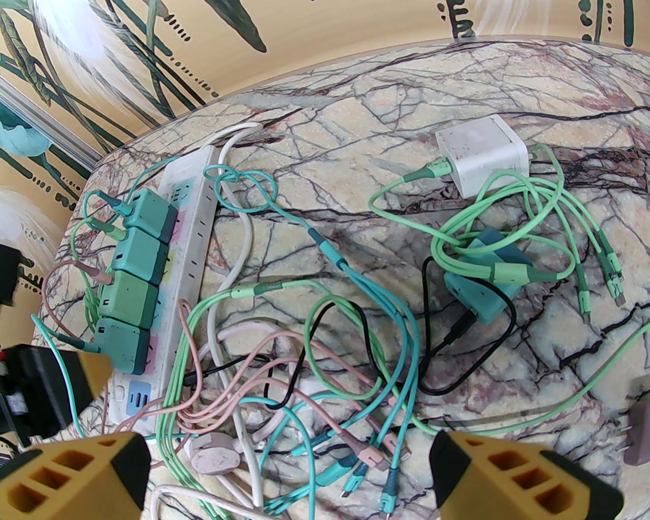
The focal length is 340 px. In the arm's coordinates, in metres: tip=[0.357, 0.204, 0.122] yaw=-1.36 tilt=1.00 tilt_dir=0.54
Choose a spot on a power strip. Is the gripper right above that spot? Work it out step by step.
Power strip: pixel (195, 213)
Where the gripper would land: (386, 419)
Error right in the image ≈ -0.159 m
Error up in the image ≈ 0.186 m
Image right, in the arm's axes = (cos(yaw), sin(yaw)) = (cos(-1.36), sin(-1.36)) = (0.209, -0.978)
Image up, in the arm's axes = (-sin(yaw), cos(yaw)) = (0.978, 0.209)
Move = error right × image right + error up × image up = -0.159 × (0.209, -0.978) + 0.186 × (0.978, 0.209) = (0.149, 0.194) m
New position = tip + move = (0.357, 0.204) + (0.149, 0.194) = (0.506, 0.398) m
Distance to move = √(0.149² + 0.194²) = 0.245 m
Lined up (within 0.02 m)? 0.245 ≥ 0.02, so no
